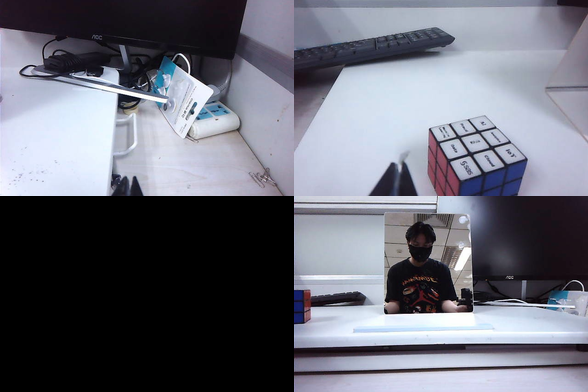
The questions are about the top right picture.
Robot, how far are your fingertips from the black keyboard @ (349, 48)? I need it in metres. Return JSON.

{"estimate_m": 0.414}

